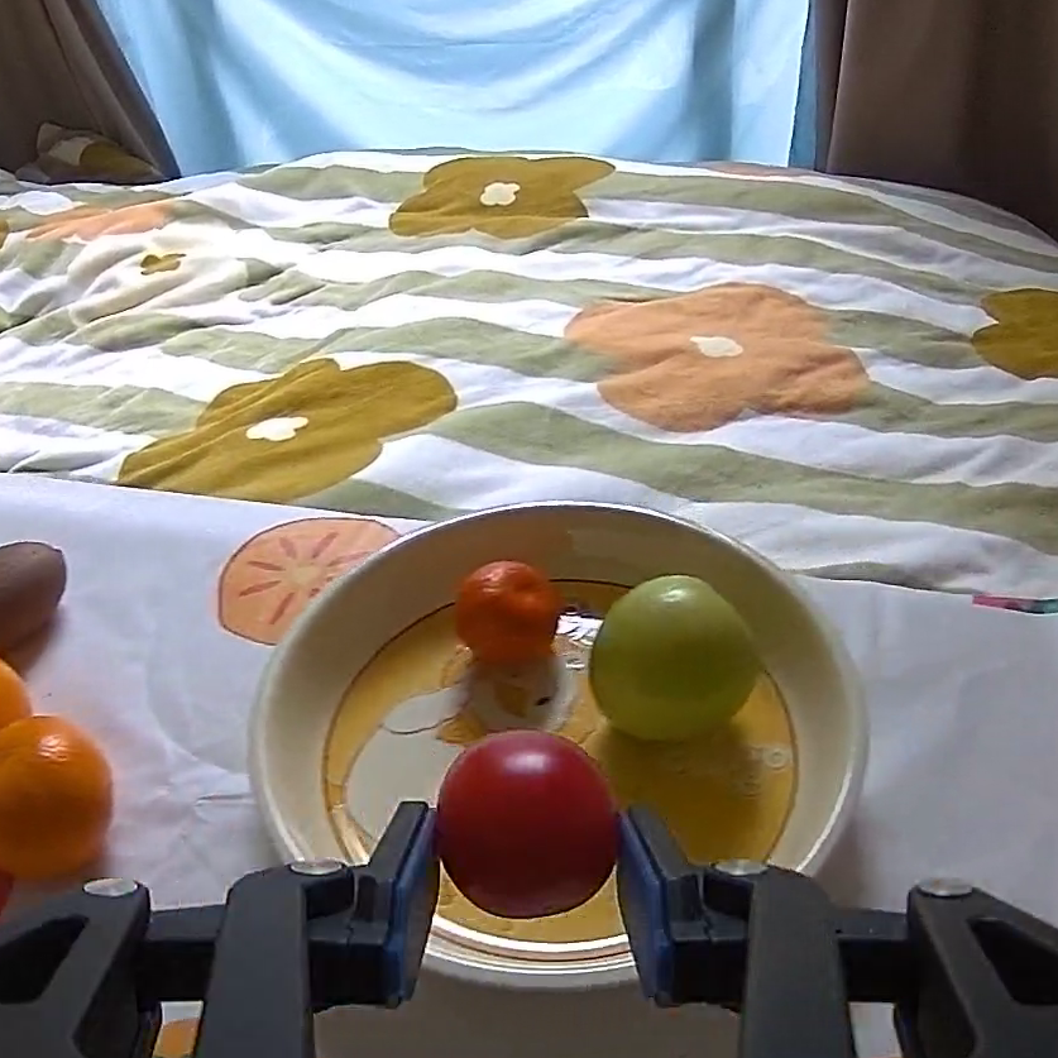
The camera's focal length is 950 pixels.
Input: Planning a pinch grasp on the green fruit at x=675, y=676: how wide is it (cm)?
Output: My estimate is 5.3 centimeters.
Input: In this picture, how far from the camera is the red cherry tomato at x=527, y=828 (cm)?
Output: Depth: 13.4 centimeters.
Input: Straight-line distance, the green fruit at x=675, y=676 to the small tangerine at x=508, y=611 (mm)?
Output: Somewhere around 68 millimeters.
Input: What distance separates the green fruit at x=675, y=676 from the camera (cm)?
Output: About 29.0 centimeters from the camera.
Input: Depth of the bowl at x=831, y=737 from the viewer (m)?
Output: Around 0.291 meters.
